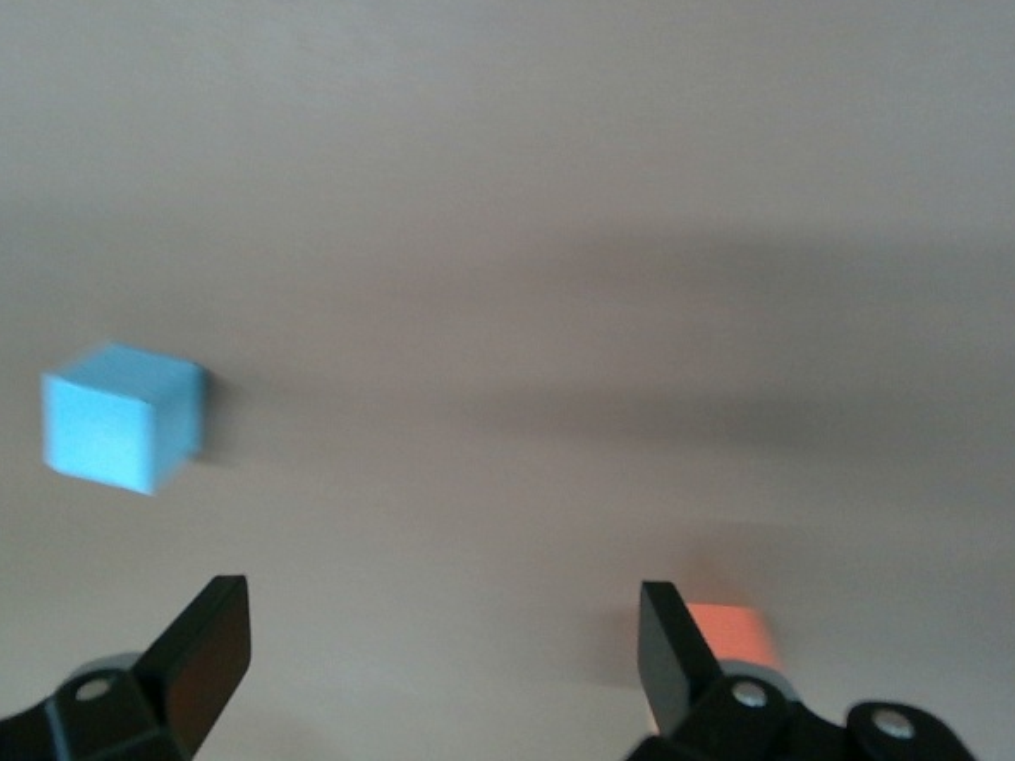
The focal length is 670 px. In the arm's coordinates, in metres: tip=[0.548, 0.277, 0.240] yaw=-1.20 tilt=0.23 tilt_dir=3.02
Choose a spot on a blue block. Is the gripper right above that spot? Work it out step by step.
Blue block: pixel (121, 416)
Spot straight below the gripper: (516, 324)
Gap right in the image ≈ -0.219 m
Gap up in the image ≈ -0.042 m
Image right, in the arm's axes = (cos(yaw), sin(yaw)) = (cos(-1.20), sin(-1.20)) = (0.362, -0.932)
Image up, in the arm's axes = (-sin(yaw), cos(yaw)) = (0.932, 0.362)
Move = gap right × image right + gap up × image up = -0.219 × (0.362, -0.932) + (-0.042) × (0.932, 0.362) = (-0.118, 0.189) m
Goal = tip + move = (0.548, 0.277) + (-0.118, 0.189) = (0.430, 0.466) m
Distance to move = √((-0.118)² + 0.189²) = 0.223 m
Lined up (within 0.02 m)? 0.223 ≥ 0.02, so no
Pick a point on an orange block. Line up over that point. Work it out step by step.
Orange block: pixel (734, 633)
Spot straight below the gripper: (516, 324)
Gap right in the image ≈ 0.142 m
Gap up in the image ≈ -0.200 m
Image right, in the arm's axes = (cos(yaw), sin(yaw)) = (cos(-1.20), sin(-1.20)) = (0.362, -0.932)
Image up, in the arm's axes = (-sin(yaw), cos(yaw)) = (0.932, 0.362)
Move = gap right × image right + gap up × image up = 0.142 × (0.362, -0.932) + (-0.200) × (0.932, 0.362) = (-0.135, -0.205) m
Goal = tip + move = (0.548, 0.277) + (-0.135, -0.205) = (0.413, 0.072) m
Distance to move = √((-0.135)² + (-0.205)²) = 0.245 m
Lined up to begin with (within 0.02 m)? 0.245 ≥ 0.02, so no
